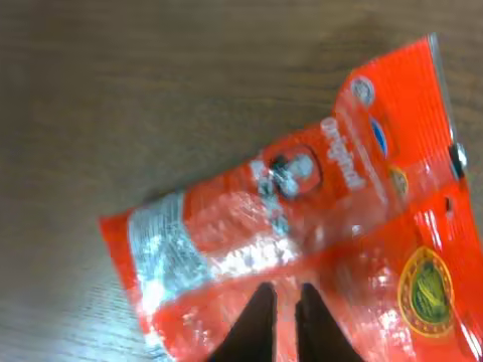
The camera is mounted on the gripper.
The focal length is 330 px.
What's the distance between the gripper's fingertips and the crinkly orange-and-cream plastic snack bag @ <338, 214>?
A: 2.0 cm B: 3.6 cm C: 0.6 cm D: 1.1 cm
B
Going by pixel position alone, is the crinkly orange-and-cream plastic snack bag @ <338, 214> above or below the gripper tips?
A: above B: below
A
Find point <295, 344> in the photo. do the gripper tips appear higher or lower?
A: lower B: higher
B
